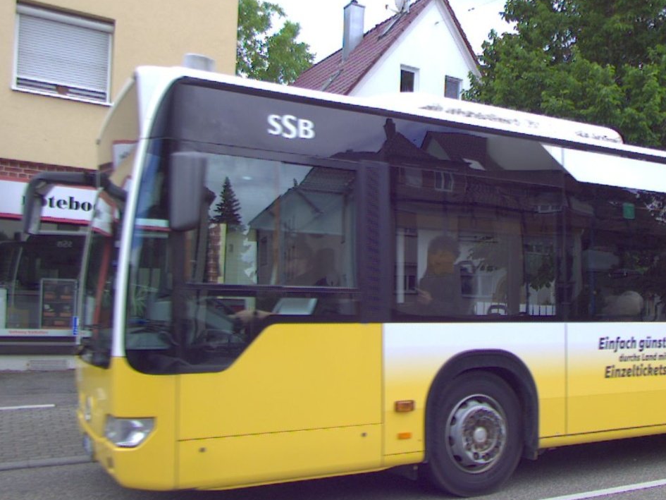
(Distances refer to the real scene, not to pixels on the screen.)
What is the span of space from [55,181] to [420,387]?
868cm

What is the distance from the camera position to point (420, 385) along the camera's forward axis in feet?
16.4

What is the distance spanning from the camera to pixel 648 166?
6247 mm

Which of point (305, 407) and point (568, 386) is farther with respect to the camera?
point (568, 386)

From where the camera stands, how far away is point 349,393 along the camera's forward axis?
4.74 meters

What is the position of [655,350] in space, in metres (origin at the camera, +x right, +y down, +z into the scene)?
(2.94, 0.87, 6.06)

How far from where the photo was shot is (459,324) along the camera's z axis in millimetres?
5216

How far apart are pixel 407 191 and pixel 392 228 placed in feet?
0.94

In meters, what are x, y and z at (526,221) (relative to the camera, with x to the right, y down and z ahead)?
(2.39, -0.34, 8.41)

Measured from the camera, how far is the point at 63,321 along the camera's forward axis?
1248 cm

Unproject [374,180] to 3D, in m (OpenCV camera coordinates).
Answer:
(0.31, -0.48, 4.98)

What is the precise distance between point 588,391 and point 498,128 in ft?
7.34

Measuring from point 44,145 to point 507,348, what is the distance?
8939mm

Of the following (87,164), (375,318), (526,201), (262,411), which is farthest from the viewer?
(87,164)

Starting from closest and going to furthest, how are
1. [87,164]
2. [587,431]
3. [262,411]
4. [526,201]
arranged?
1. [262,411]
2. [587,431]
3. [526,201]
4. [87,164]

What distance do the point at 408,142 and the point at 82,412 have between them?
560 cm

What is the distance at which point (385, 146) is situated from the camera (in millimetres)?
5030

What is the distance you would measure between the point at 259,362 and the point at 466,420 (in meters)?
1.67

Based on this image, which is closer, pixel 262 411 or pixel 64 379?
pixel 262 411

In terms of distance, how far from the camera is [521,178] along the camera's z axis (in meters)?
5.57

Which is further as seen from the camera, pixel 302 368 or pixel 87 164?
pixel 87 164

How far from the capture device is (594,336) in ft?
18.9

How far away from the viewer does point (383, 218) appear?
5.09 m
